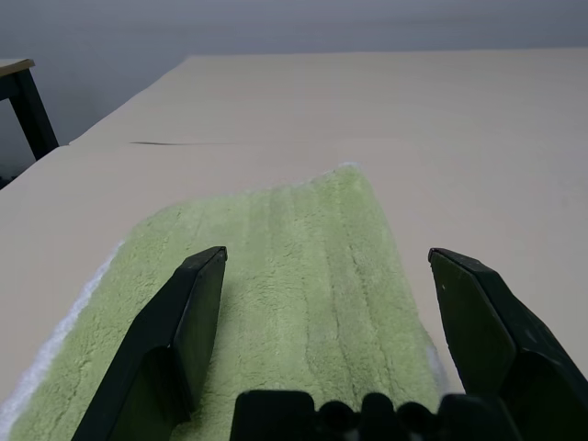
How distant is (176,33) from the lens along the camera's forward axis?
3.297 ft

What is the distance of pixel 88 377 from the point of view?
0.121 metres

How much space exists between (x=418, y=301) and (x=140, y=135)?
361 millimetres

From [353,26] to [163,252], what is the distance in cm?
89.4

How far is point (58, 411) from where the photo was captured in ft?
0.370

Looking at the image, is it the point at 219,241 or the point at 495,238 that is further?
the point at 495,238

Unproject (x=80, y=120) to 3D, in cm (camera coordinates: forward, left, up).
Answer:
(127.1, 75.5, 36.3)

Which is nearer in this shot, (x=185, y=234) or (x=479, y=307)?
(x=479, y=307)

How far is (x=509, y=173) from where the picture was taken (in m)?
0.323

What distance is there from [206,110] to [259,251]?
0.388 metres

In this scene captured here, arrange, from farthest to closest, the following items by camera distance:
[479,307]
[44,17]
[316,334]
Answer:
[44,17]
[316,334]
[479,307]

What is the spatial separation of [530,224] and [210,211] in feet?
0.718

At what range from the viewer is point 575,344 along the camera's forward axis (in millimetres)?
169

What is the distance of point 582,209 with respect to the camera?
0.269 m

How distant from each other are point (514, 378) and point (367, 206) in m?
0.119

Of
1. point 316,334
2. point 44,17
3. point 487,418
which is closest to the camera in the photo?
point 487,418

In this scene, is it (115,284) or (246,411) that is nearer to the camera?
(246,411)

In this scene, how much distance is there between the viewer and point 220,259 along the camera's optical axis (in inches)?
4.63

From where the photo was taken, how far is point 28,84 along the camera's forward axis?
83.8 centimetres

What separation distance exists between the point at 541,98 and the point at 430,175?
0.326 meters

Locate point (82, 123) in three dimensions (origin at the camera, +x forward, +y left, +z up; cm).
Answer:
(127.6, 75.2, 35.5)

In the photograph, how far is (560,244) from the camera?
0.233 m

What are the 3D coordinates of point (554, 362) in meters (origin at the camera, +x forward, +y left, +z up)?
(0.073, -0.053, -0.028)
